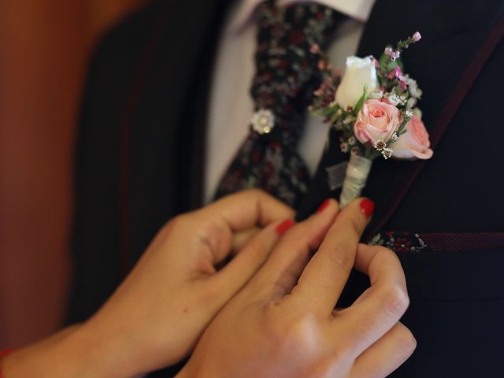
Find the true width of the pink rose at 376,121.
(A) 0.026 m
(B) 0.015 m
(A) 0.026 m
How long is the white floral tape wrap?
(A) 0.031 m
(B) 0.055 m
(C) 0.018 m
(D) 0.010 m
(A) 0.031 m
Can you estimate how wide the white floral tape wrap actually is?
0.012 m
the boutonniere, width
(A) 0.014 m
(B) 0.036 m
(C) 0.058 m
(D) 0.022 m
(C) 0.058 m
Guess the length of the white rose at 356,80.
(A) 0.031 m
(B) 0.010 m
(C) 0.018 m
(A) 0.031 m
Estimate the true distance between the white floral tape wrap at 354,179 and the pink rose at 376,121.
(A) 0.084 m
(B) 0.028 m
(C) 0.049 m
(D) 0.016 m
(C) 0.049 m
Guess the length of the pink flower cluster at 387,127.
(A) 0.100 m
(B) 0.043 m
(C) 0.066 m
(B) 0.043 m
